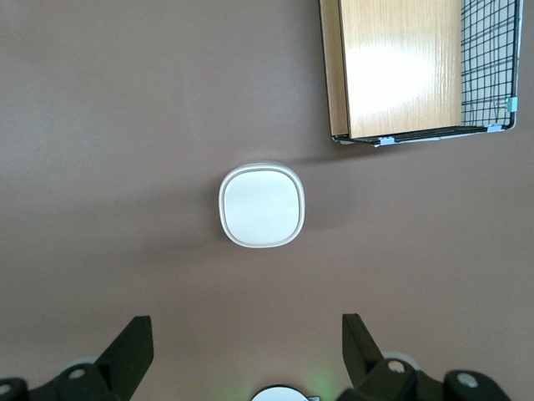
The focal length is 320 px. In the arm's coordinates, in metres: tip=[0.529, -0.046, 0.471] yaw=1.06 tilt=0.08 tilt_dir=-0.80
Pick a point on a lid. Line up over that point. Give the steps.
Lid: at (262, 194)
Where the gripper would land: (270, 189)
Gap right in the image ≈ -0.012 m
Gap up in the image ≈ -0.007 m
Image right, in the arm's axes = (cos(yaw), sin(yaw)) = (cos(1.06), sin(1.06)) = (0.489, 0.872)
Image up, in the arm's axes = (-sin(yaw), cos(yaw)) = (-0.872, 0.489)
Move = gap right × image right + gap up × image up = -0.012 × (0.489, 0.872) + (-0.007) × (-0.872, 0.489) = (0.000, -0.014) m
New position = tip + move = (0.529, -0.046) + (0.000, -0.014) = (0.529, -0.060) m
Length of the move = √(0.000² + (-0.014)²) = 0.014 m
Lined up before the move (within 0.02 m)? 0.014 < 0.02, so yes
